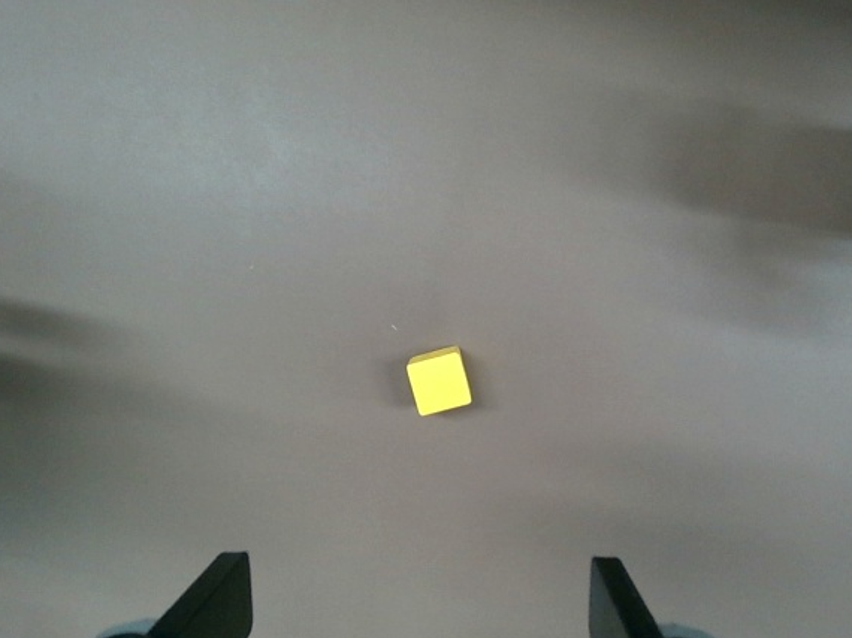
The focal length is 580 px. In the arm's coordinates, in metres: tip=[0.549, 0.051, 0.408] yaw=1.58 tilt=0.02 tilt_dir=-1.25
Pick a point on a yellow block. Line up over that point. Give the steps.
Yellow block: pixel (438, 377)
Going straight down, the gripper lands at: (456, 377)
Offset right in the picture ≈ -0.017 m
Offset up in the picture ≈ 0.000 m
Picture right, in the arm's axes = (cos(yaw), sin(yaw)) = (cos(1.58), sin(1.58)) = (-0.009, 1.000)
Picture up, in the arm's axes = (-sin(yaw), cos(yaw)) = (-1.000, -0.009)
Move = offset right × picture right + offset up × picture up = -0.017 × (-0.009, 1.000) + 0.000 × (-1.000, -0.009) = (0.000, -0.017) m
Target = tip + move = (0.549, 0.051) + (0.000, -0.017) = (0.549, 0.034) m
Length of the move = √(0.000² + (-0.017)²) = 0.017 m
Lined up already (within 0.02 m)? 0.017 < 0.02, so yes
